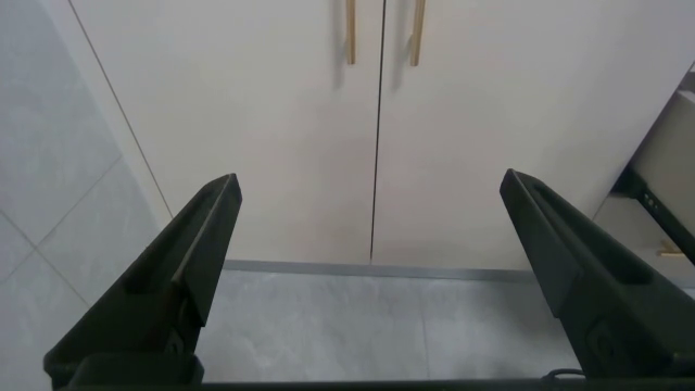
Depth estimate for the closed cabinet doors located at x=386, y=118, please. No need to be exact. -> 56 centimetres
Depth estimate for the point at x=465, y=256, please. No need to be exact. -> 78 centimetres
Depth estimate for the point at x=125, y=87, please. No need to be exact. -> 54 centimetres
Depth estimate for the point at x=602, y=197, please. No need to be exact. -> 64 centimetres
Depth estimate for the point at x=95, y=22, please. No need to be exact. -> 48 centimetres
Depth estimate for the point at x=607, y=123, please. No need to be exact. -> 54 centimetres
